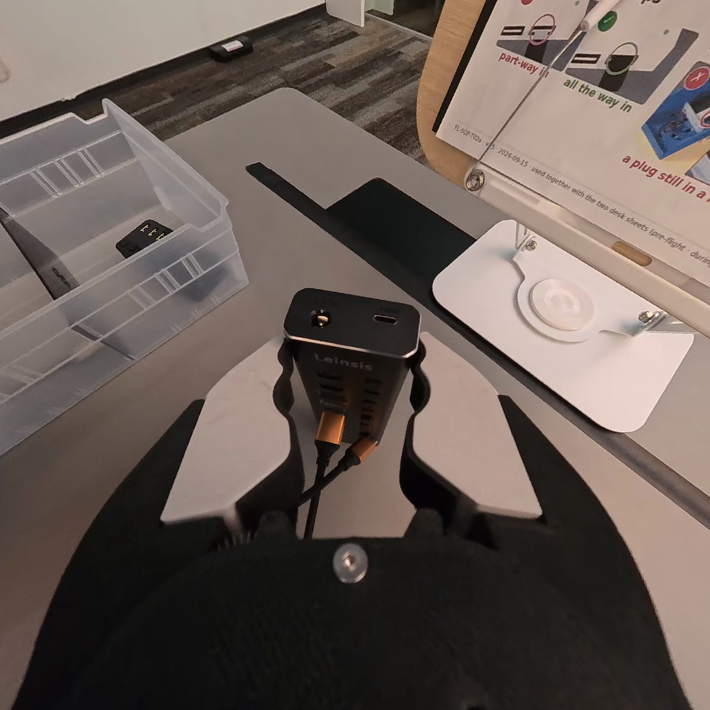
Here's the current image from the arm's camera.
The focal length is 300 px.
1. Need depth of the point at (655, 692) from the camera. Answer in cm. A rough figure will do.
Looks like 4 cm.
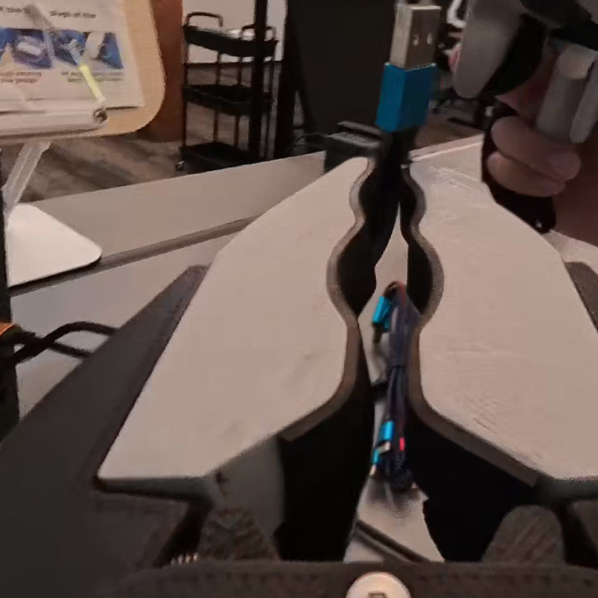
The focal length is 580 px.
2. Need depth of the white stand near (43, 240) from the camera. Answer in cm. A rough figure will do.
Looks like 59 cm.
